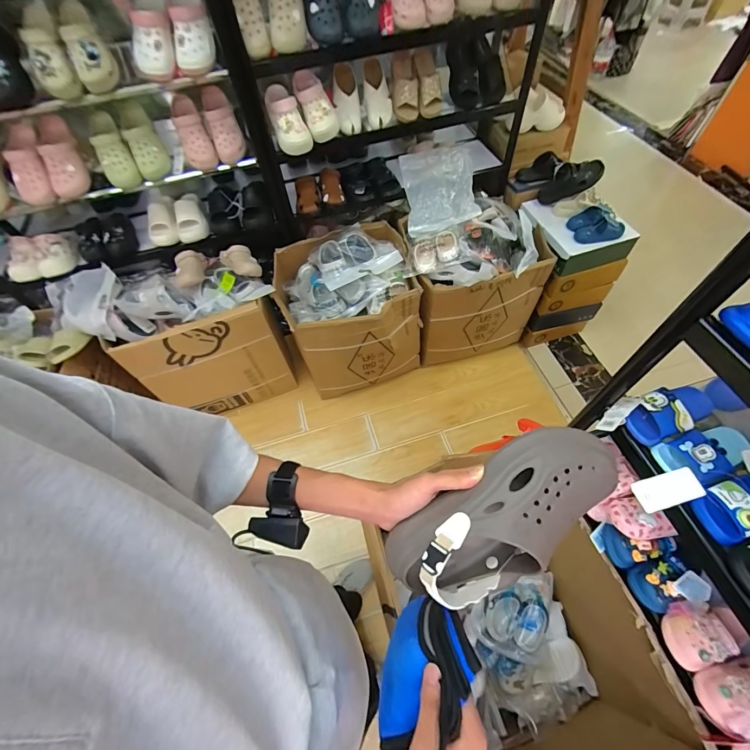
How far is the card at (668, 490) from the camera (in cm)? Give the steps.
Endpoints: (636, 499), (698, 479)
Physical span ≈ 10.8 cm
Span in pixels = √((698 − 636)² + (499 − 479)²) = 65 px
Focal length ≈ 360 px
Depth = focal length × physical span ÷ span in pixels = 360 × 10.8 ÷ 65 = 59.8 cm
